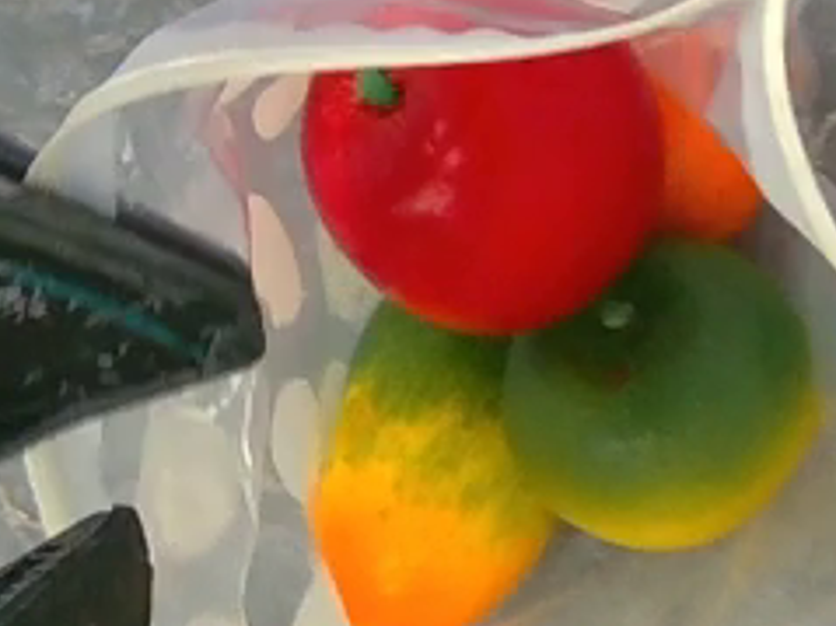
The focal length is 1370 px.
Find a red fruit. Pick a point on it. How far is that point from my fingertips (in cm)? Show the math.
Where the fingertips would meet: at (500, 530), depth ≈ 14.9 cm
Red fruit: at (491, 194), depth ≈ 27.7 cm
Ahead = object depth − fingertip depth = 27.7 − 14.9 = 12.8 cm
Right of the fingertips ≈ -0.3 cm
Down from the fingertips ≈ -5.4 cm
Total distance = √(ahead² + right² + down²) = √(12.8² + (-0.3)² + (-5.4)²) = 13.9 cm
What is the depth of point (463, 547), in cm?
34.5
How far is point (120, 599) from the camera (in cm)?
13.6
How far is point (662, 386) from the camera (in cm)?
30.2
